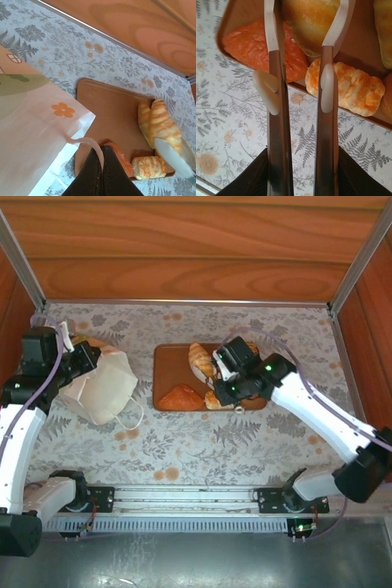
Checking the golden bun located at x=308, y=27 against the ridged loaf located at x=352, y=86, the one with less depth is the golden bun.
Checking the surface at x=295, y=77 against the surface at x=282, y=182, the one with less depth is the surface at x=282, y=182.
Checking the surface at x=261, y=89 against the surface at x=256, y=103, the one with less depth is the surface at x=261, y=89.
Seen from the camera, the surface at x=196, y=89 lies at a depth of 304 mm.
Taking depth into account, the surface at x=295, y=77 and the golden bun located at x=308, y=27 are 134 mm apart.
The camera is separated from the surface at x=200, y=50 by 300 mm.
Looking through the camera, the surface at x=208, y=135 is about 304 mm away.
